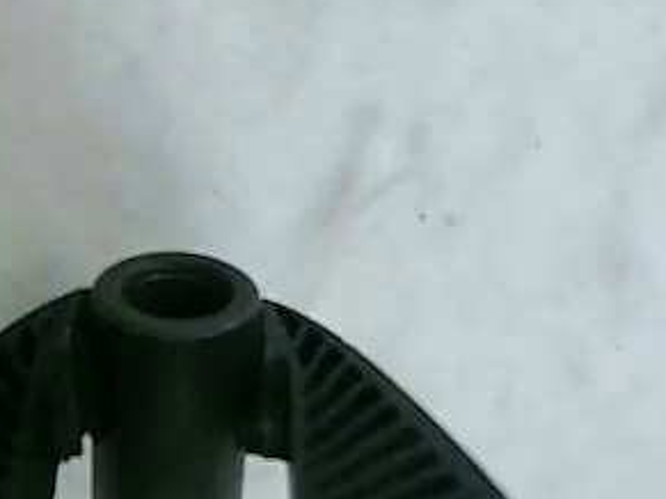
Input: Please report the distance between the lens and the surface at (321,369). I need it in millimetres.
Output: 122 mm
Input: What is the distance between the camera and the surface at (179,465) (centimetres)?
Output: 12.4 cm
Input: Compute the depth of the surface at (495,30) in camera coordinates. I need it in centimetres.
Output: 15.8 cm
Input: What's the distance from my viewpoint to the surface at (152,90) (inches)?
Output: 5.7 in
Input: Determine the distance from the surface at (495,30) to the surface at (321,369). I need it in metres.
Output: 0.065 m
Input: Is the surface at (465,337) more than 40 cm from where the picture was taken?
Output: No
